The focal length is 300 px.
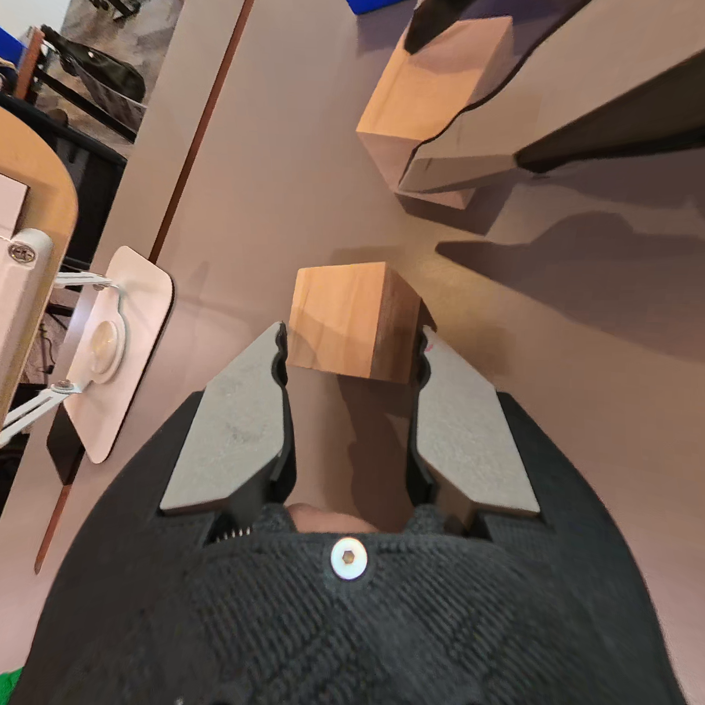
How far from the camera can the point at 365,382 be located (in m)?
0.180

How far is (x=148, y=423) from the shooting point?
29.2cm

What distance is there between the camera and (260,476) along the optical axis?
6.7cm

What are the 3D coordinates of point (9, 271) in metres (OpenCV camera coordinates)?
(-0.213, -0.050, 0.184)

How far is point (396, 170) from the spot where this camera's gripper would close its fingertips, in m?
0.085

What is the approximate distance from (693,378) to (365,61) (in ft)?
0.892

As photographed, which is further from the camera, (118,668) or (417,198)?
(417,198)

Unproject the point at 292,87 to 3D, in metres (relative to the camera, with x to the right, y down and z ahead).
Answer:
(-0.051, -0.227, 0.253)

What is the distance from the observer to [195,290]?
0.931ft

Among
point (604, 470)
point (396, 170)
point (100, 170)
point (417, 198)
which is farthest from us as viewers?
point (100, 170)

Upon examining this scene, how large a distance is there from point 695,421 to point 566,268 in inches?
2.95

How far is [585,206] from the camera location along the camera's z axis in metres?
0.136

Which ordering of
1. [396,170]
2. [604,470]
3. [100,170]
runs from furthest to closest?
[100,170]
[396,170]
[604,470]

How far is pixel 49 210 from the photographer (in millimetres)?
200

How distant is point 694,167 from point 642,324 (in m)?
0.066

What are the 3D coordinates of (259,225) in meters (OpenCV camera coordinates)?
(-0.079, -0.108, 0.251)

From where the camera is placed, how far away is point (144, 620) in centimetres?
4.3

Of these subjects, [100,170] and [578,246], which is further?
[100,170]

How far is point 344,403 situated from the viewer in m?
0.185

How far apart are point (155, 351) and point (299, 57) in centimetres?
30.2

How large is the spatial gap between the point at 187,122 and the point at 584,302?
1.412 feet

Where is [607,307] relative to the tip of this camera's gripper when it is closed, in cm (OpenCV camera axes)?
(10.9, -0.5, -2.6)

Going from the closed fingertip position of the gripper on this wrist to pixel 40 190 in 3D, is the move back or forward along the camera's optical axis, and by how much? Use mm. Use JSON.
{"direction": "forward", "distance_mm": 42}

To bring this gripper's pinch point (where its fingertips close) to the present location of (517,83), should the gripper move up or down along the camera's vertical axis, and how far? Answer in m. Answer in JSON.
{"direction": "up", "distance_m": 0.060}

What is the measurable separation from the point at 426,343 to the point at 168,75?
1.701 ft

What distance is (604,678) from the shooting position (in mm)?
39

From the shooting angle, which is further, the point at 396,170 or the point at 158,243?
the point at 158,243
